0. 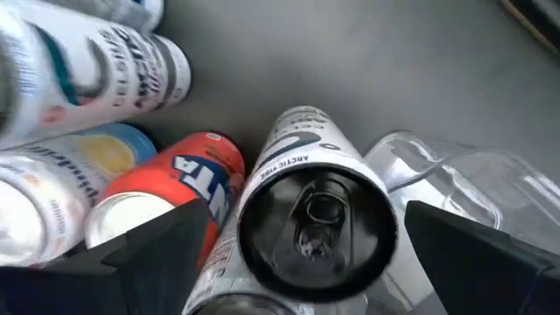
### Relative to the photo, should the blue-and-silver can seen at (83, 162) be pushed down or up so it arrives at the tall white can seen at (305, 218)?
Down

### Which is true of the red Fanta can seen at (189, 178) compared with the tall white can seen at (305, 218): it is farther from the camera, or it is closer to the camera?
Farther

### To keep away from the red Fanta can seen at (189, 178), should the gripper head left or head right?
Right

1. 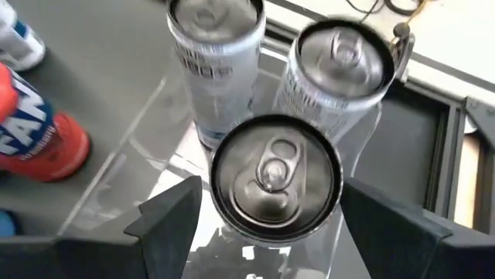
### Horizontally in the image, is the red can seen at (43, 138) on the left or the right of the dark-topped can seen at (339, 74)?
Left

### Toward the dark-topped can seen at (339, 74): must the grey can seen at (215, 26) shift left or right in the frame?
Right

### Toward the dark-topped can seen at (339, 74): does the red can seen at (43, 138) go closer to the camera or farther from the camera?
Closer

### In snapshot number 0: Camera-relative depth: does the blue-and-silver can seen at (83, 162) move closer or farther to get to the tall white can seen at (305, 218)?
Closer

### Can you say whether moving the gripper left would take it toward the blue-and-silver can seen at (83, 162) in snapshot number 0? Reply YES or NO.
YES

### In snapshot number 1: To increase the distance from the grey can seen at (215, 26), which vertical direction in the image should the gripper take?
Down

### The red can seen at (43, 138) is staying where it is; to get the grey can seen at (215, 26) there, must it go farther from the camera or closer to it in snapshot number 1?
Farther

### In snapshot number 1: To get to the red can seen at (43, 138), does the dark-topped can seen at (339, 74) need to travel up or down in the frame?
Down

